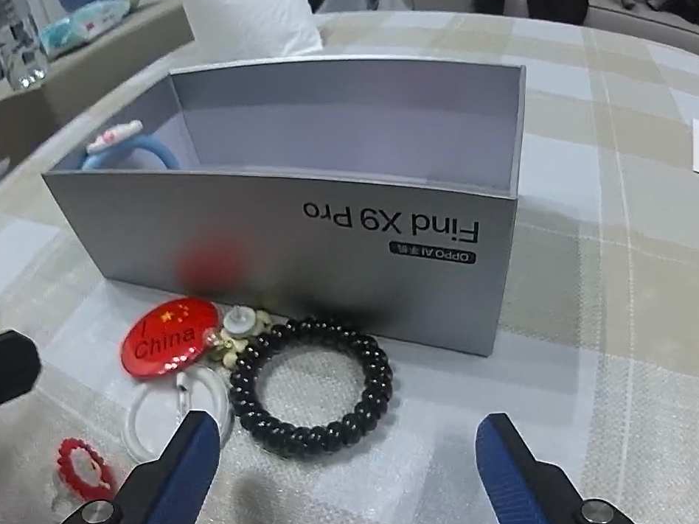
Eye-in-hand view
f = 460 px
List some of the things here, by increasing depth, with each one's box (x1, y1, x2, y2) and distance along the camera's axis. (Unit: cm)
- grey cardboard box: [45, 57, 524, 355]; 11.0 cm
- black bead bracelet: [230, 318, 393, 455]; 12.5 cm
- white coiled cable: [122, 366, 233, 464]; 14.1 cm
- red round badge: [121, 298, 219, 378]; 15.6 cm
- blue hair tie: [81, 133, 181, 170]; 17.0 cm

